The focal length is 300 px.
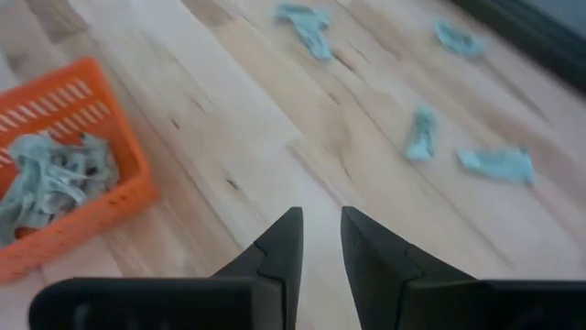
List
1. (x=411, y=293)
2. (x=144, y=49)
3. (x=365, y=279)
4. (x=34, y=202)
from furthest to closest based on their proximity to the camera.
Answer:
(x=144, y=49) > (x=34, y=202) > (x=365, y=279) > (x=411, y=293)

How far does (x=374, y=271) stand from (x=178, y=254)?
0.184m

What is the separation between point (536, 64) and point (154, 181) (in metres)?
0.369

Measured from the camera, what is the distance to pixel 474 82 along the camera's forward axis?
278 mm

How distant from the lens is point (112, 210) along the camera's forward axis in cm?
19.9

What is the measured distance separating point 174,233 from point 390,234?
0.188 meters

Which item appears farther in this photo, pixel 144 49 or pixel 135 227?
pixel 144 49

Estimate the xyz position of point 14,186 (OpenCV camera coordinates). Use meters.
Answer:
(-0.210, 0.015, 0.221)

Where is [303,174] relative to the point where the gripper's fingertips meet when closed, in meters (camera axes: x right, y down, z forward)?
(-0.002, -0.012, 0.134)

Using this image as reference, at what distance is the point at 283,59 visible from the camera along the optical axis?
28.7 cm

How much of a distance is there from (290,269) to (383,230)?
0.032m

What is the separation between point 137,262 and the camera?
0.713ft

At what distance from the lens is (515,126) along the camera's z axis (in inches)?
10.23

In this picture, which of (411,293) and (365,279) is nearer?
(411,293)

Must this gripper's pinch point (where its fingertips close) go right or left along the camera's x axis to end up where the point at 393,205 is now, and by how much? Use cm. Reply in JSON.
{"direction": "right", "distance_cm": 6.8}

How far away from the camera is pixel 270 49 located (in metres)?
0.291

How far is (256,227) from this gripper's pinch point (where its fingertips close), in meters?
0.127

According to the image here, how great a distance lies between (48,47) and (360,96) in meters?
0.310

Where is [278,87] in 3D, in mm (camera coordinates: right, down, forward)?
(-13, -74, 275)

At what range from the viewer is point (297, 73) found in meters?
0.281

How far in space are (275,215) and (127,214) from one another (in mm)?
112

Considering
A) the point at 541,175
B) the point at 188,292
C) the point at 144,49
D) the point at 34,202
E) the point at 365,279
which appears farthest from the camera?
the point at 144,49

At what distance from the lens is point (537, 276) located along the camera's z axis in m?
0.214

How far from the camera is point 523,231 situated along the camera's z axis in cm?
22.6

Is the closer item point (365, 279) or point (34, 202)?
point (365, 279)

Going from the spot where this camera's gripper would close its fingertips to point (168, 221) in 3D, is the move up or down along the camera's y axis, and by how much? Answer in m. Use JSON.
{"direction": "down", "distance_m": 0.023}

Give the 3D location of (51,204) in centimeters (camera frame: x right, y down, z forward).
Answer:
(-17.4, 2.7, 21.1)
